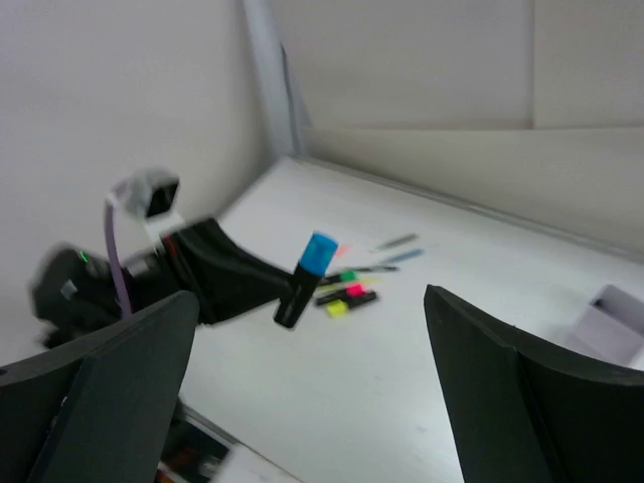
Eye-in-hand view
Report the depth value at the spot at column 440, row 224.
Roughly 944 mm.
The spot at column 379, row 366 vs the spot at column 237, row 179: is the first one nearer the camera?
Yes.
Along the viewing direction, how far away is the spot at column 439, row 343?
Depth: 133 mm.
